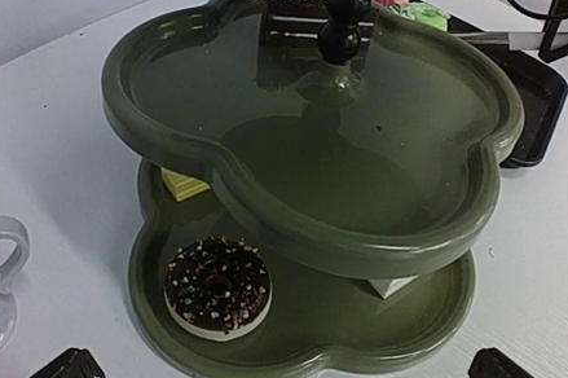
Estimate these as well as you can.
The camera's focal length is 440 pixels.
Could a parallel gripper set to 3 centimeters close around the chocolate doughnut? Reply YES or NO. NO
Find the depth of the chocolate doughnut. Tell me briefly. The estimated depth of the chocolate doughnut from the camera is 26.3 centimeters.
